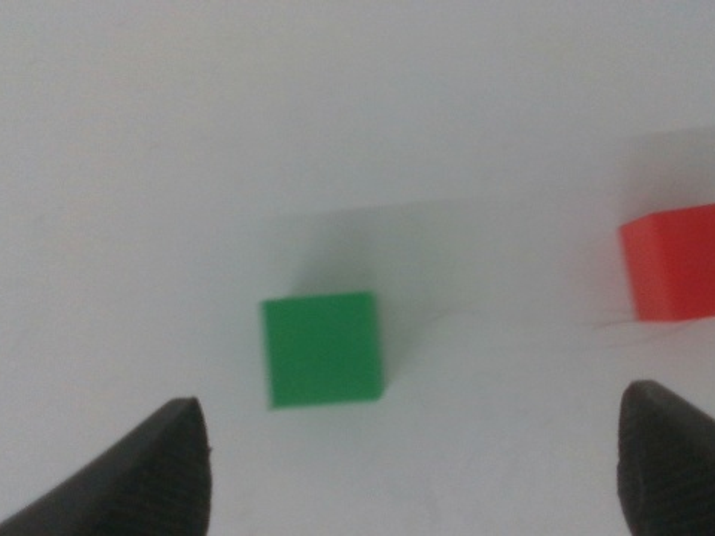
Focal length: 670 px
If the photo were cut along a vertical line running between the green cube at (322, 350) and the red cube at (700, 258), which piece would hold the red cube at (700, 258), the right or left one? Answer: Right
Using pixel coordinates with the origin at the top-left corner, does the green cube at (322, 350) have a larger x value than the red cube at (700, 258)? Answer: No
